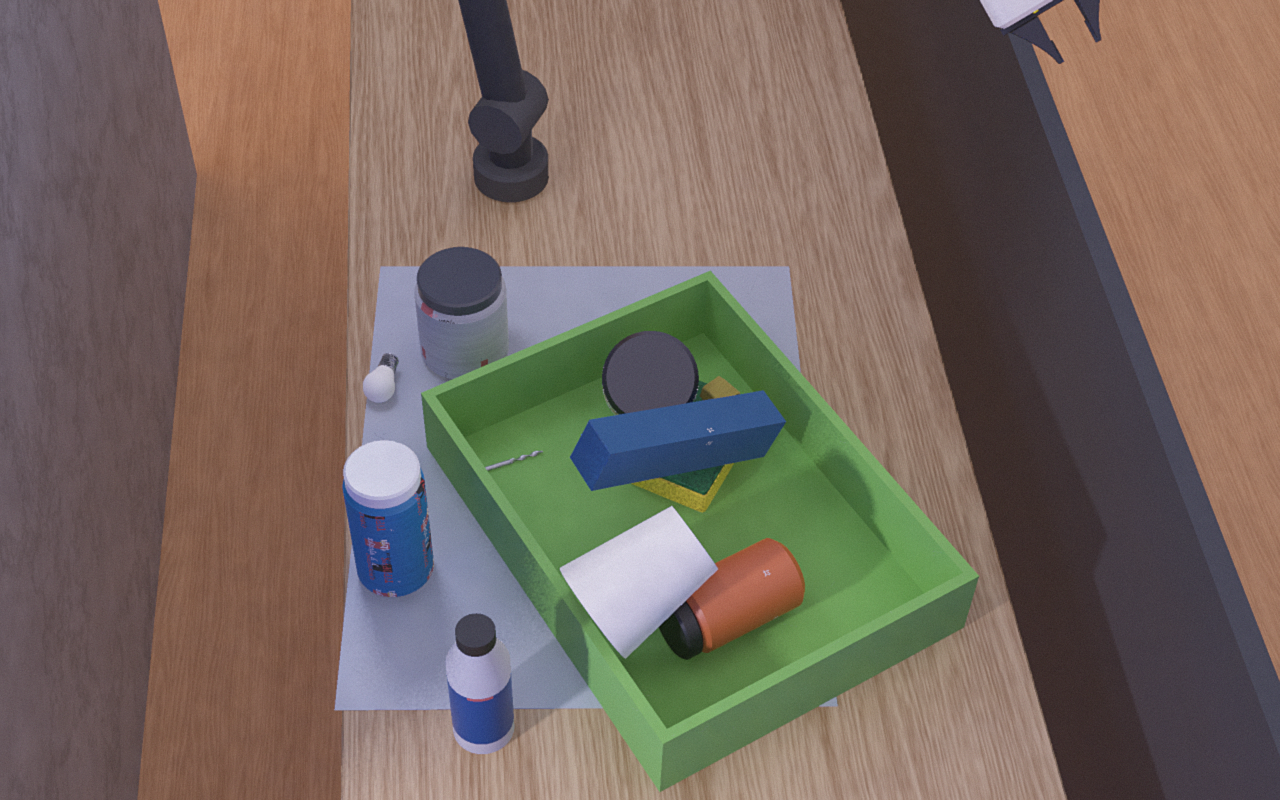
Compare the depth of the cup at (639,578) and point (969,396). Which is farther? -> Point (969,396).
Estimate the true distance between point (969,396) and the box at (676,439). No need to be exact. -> 0.6 m.
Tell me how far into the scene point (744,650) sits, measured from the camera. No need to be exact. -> 1.4 m.
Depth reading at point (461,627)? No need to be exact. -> 1.3 m.
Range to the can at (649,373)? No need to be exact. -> 1.5 m.
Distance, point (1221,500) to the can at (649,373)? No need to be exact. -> 1.4 m.
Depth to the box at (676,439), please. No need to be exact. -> 1.4 m.
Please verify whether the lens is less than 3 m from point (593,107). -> Yes.
